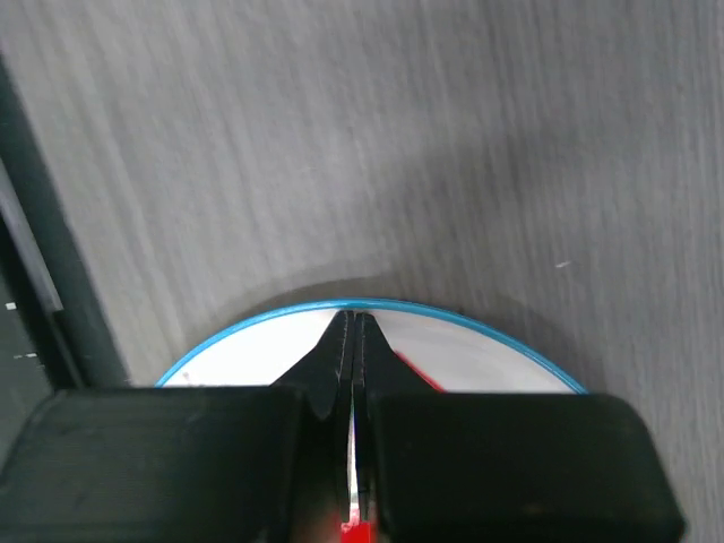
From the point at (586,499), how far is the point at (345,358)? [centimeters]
~7.5 cm
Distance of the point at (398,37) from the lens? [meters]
~0.136 m
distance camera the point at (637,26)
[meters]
~0.126 m
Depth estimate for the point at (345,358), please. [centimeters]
~10.2 cm
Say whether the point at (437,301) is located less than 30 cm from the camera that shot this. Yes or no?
yes
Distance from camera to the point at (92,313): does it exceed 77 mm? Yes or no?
yes
